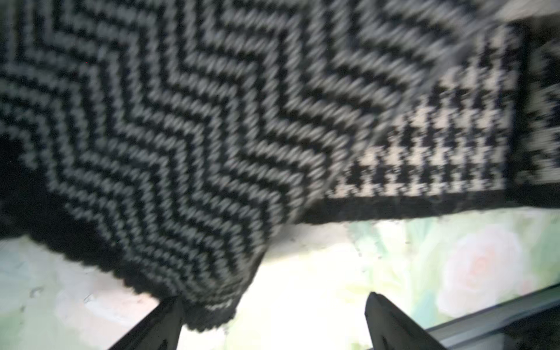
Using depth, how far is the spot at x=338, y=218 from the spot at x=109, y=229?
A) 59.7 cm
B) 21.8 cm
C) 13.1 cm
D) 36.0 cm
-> C
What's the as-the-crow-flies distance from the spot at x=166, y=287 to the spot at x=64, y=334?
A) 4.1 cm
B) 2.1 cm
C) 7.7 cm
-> C
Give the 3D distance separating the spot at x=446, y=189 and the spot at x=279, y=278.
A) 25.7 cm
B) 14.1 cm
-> B
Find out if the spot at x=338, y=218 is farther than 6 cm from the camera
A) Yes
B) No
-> A
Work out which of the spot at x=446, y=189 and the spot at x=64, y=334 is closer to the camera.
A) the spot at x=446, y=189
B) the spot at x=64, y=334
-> B
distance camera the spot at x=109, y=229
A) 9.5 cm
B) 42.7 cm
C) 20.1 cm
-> A
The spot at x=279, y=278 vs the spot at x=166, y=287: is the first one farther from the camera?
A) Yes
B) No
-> A
